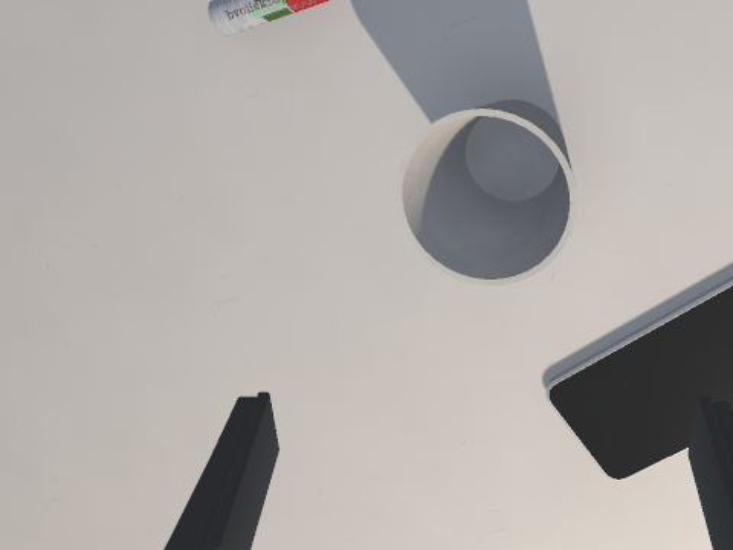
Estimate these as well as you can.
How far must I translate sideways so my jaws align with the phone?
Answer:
11.4 cm right
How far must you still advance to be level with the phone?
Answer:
25.0 cm
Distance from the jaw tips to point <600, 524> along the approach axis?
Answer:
24.1 cm
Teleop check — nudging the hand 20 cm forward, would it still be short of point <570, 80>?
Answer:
yep
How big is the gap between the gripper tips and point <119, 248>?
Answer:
42.2 cm
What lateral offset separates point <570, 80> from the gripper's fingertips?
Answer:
4.0 cm right
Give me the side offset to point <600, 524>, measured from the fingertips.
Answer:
6.8 cm right
